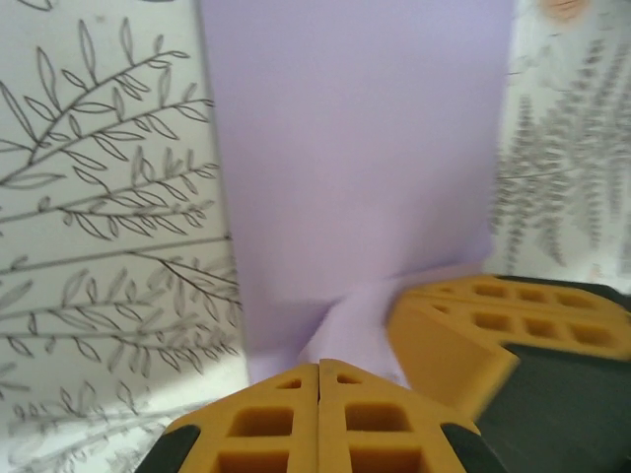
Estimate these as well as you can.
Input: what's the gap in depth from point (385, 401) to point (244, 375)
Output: About 35 millimeters
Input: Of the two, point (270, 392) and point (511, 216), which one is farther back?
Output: Point (511, 216)
